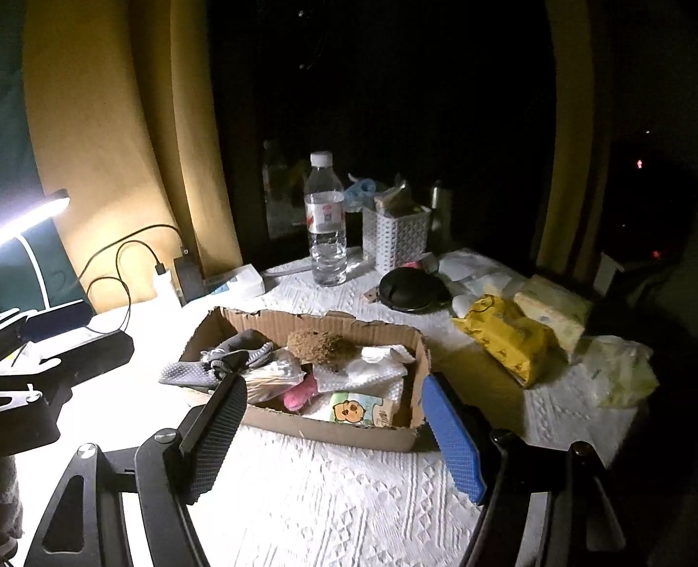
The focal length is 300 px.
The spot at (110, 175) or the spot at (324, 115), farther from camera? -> The spot at (324, 115).
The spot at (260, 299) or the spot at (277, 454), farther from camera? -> The spot at (260, 299).
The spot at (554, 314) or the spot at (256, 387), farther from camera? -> The spot at (554, 314).
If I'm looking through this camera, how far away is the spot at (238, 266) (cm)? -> About 52.6 centimetres.
